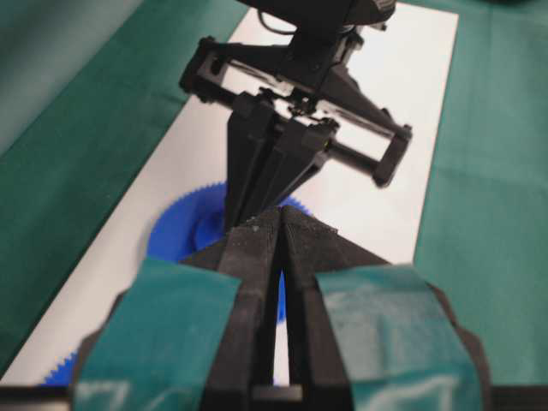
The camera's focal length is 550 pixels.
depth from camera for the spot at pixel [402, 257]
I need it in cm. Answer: approximately 42.3 centimeters
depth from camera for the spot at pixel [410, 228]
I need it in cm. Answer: approximately 44.4 centimeters
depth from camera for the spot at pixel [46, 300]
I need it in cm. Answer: approximately 39.5 centimeters
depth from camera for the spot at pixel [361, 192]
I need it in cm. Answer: approximately 46.9 centimeters
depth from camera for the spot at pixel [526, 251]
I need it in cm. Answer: approximately 43.8 centimeters
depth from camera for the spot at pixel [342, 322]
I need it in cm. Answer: approximately 7.4 centimeters
